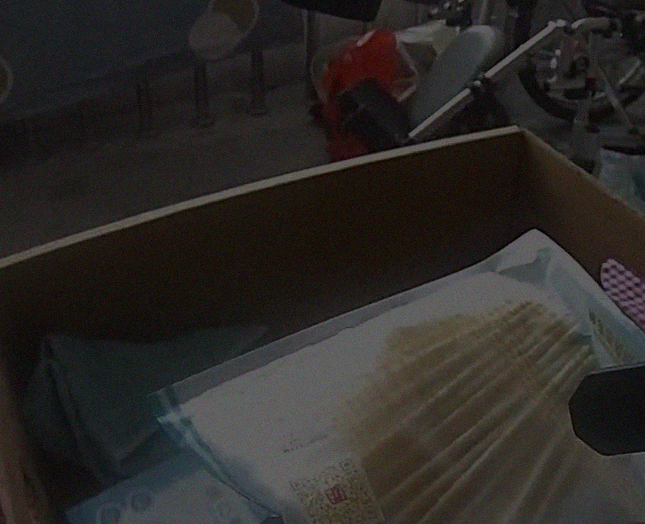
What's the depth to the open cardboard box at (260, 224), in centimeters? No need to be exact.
The open cardboard box at (260, 224) sits 45 centimeters from the camera.
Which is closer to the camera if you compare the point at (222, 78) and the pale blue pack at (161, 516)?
Comparing the point at (222, 78) and the pale blue pack at (161, 516), the smaller distance from the camera belongs to the pale blue pack at (161, 516).
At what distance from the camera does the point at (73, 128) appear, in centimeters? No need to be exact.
Measured from the camera, the point at (73, 128) is 175 centimeters away.
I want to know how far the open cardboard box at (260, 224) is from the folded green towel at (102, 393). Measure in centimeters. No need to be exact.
The distance from the open cardboard box at (260, 224) to the folded green towel at (102, 393) is 14 centimeters.
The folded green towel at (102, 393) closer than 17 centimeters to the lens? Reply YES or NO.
NO
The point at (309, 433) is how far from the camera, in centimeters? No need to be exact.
Looking through the camera, the point at (309, 433) is about 14 centimeters away.
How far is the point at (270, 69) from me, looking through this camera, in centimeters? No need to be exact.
Measured from the camera, the point at (270, 69) is 188 centimeters away.
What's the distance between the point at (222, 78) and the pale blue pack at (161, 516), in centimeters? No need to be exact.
The estimated distance from the pale blue pack at (161, 516) to the point at (222, 78) is 161 centimeters.
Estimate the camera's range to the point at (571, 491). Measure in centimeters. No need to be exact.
The camera is separated from the point at (571, 491) by 14 centimeters.
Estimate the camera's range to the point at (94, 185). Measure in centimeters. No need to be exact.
The distance from the camera to the point at (94, 185) comes out to 163 centimeters.
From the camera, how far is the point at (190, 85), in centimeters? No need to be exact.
The distance from the camera to the point at (190, 85) is 182 centimeters.
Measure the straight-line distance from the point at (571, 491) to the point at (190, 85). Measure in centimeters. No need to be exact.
The vector from the point at (571, 491) to the point at (190, 85) has a length of 179 centimeters.
